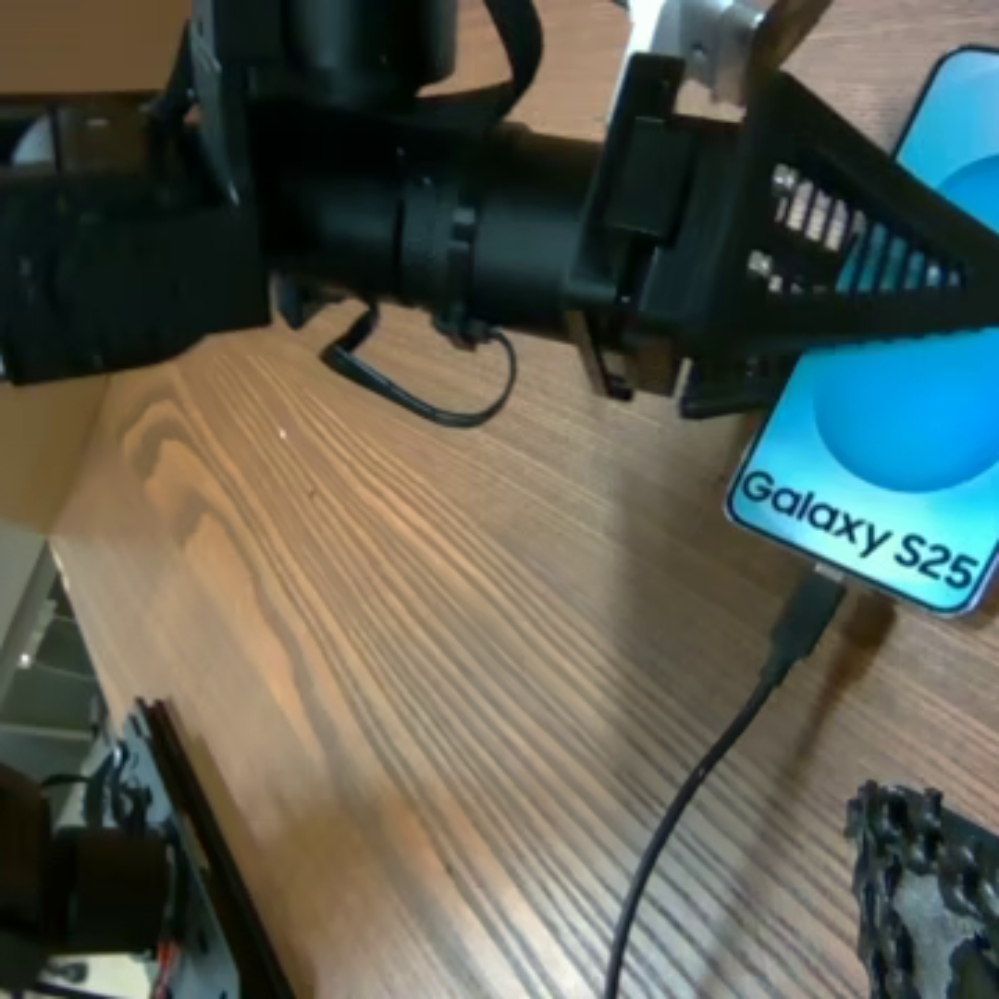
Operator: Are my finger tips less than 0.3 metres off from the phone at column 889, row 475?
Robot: Yes
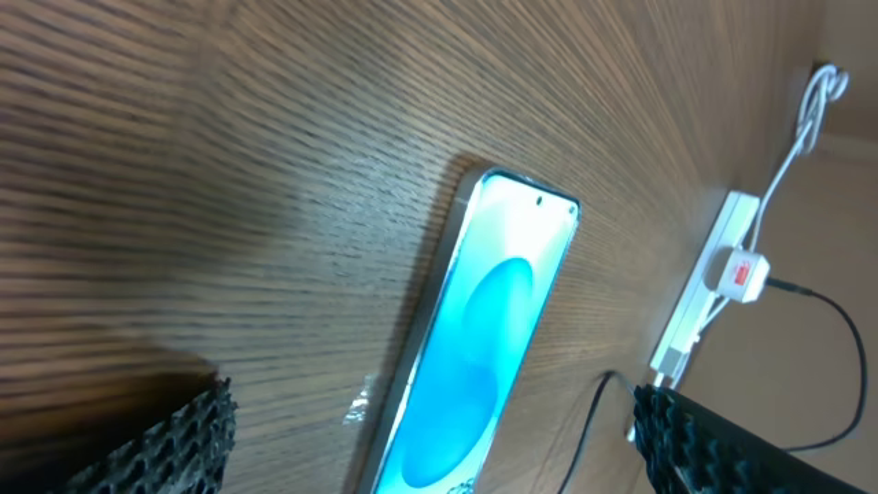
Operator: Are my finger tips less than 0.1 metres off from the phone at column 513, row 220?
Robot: Yes
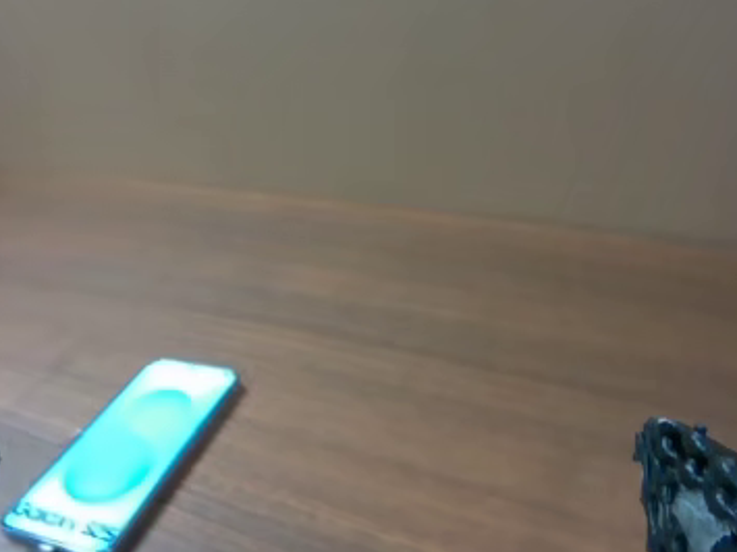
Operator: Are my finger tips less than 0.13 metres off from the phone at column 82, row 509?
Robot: No
